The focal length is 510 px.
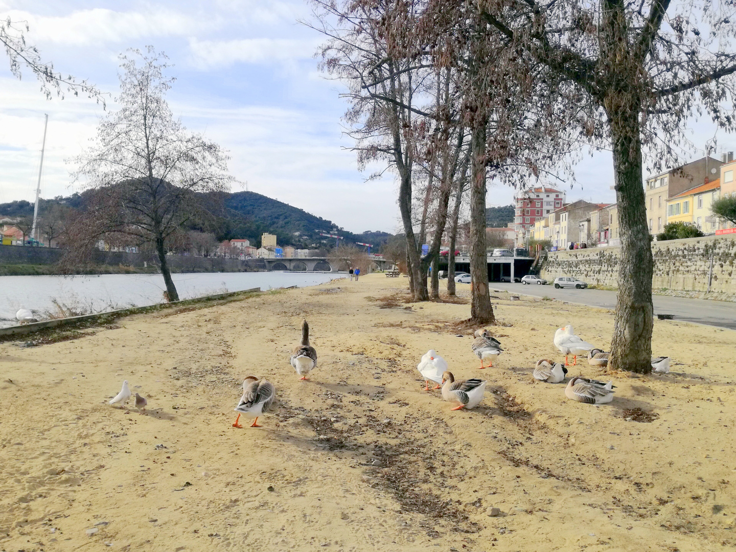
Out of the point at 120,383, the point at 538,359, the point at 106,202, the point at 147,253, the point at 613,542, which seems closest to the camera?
the point at 613,542

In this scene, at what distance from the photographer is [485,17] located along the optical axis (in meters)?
6.72

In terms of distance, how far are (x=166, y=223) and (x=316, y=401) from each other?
59.7 feet

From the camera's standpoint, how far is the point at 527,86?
22.4 feet

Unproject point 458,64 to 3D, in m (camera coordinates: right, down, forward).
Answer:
(1.33, -3.12, 7.56)

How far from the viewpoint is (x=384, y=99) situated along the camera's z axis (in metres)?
12.2

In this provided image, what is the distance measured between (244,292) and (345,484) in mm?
25961

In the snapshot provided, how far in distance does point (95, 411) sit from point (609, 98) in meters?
7.36

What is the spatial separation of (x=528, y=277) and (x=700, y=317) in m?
42.2

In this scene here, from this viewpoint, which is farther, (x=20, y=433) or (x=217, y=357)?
(x=217, y=357)

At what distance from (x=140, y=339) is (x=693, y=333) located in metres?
13.1

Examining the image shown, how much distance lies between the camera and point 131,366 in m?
8.24

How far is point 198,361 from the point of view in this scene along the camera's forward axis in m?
9.07

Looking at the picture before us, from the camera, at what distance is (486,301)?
1359 centimetres

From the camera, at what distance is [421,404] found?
6.69m

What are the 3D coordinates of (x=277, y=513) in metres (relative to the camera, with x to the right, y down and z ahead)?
(-0.67, 1.74, 3.75)

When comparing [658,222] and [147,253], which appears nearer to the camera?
[147,253]

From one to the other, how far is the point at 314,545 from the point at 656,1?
7423mm

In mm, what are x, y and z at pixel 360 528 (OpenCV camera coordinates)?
(-55, 1771, 3584)

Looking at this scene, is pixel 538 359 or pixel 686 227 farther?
pixel 686 227

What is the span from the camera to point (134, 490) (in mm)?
4047

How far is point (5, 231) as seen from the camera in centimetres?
7612

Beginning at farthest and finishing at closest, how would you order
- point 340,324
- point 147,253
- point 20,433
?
point 147,253
point 340,324
point 20,433
